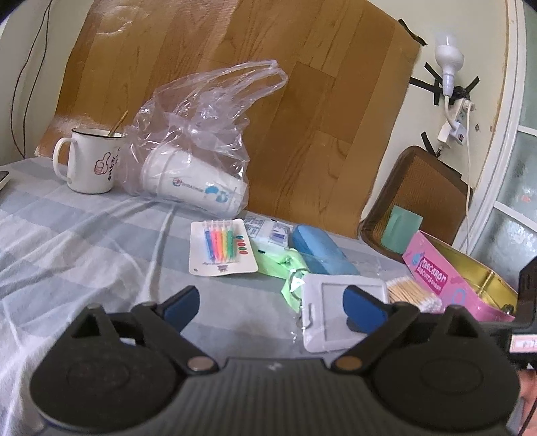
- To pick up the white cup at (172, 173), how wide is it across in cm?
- Approx. 6.7 cm
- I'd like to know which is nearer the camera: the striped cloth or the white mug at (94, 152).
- The striped cloth
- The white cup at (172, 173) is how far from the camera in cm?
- Approx. 33.3 cm
